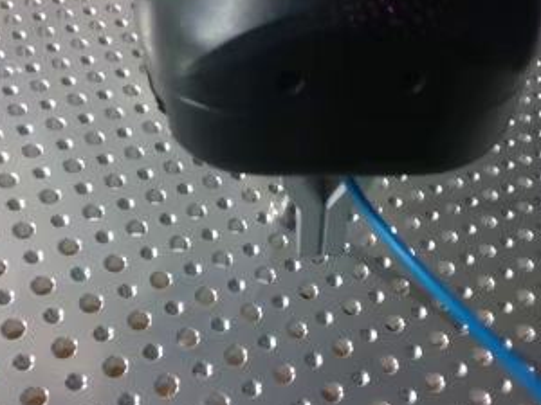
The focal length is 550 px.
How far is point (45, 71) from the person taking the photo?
0.953 ft

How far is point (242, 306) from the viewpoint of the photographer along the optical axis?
0.751 ft

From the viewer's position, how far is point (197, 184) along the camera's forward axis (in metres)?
0.263

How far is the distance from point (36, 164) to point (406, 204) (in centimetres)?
18.0

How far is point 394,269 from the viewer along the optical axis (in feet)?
0.839

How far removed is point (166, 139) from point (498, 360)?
18.7 cm

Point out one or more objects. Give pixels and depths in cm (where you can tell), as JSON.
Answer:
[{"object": "perforated table", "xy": [74, 254], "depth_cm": 22.8}, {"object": "blue cable", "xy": [455, 308]}]

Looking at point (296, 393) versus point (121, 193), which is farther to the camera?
point (121, 193)

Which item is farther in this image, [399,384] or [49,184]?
[49,184]

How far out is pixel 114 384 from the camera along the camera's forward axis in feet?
0.654

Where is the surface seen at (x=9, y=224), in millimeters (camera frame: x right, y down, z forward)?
(-108, 9, 231)

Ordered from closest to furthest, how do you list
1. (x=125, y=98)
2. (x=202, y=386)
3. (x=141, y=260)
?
(x=202, y=386)
(x=141, y=260)
(x=125, y=98)

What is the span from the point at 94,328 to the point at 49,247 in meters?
0.042

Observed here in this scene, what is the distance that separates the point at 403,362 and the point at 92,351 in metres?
0.124

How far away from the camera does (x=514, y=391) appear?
0.230m

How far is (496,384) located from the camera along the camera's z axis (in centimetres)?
23.0

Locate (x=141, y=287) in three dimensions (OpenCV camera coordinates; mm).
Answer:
(-53, 35, 225)

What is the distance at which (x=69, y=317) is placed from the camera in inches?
8.31
